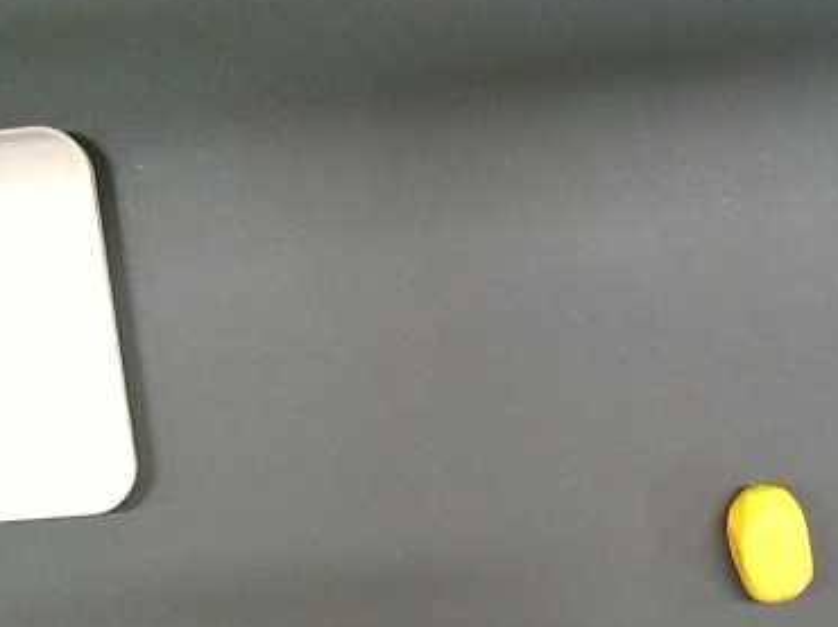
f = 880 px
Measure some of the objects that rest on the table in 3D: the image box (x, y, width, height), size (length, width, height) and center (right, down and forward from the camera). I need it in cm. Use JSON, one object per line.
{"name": "yellow oval object", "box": [727, 484, 86, 120], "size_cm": [7.8, 5.0, 4.1], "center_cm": [23.1, 15.2, 54.8]}

